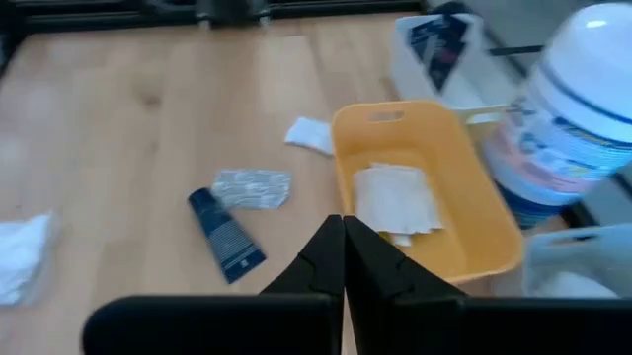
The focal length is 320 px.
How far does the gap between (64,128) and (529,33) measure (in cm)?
258.3

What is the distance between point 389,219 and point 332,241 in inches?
11.09

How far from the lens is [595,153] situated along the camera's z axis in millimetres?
246

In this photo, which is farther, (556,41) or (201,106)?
(201,106)

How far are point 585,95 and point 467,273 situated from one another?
0.190 metres

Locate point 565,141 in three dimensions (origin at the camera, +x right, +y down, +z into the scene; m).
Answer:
(0.199, -0.027, 0.253)

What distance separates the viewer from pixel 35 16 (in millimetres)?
544

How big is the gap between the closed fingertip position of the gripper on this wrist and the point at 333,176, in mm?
293

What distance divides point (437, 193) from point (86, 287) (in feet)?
1.275

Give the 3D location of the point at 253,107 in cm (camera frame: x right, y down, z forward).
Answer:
(-8.9, -9.7, 46.3)

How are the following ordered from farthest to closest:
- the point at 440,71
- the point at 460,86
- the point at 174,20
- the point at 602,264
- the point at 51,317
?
the point at 174,20, the point at 460,86, the point at 440,71, the point at 602,264, the point at 51,317

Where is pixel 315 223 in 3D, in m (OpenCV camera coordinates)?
(0.001, 0.054, 0.363)

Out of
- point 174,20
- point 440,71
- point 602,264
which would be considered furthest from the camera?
point 174,20

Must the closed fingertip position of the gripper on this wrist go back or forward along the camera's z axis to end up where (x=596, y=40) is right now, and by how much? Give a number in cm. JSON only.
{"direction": "forward", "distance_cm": 11.3}

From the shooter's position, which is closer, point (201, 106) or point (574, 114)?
point (574, 114)

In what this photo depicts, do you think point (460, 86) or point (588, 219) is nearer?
point (588, 219)

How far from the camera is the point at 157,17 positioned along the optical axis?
562 millimetres

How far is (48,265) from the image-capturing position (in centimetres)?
32.2

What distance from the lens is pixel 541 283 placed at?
33.0cm

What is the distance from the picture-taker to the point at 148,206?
36.5 cm

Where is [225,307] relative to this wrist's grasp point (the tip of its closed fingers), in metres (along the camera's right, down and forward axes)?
(-0.020, -0.004, -0.075)

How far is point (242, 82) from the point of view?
0.495m

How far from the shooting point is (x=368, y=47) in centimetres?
56.2

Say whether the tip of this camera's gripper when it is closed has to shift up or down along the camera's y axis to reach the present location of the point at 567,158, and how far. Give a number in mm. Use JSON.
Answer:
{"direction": "up", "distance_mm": 32}

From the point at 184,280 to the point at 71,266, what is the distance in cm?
11.6

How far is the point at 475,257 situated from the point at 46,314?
41.9 centimetres

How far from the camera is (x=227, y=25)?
582 millimetres
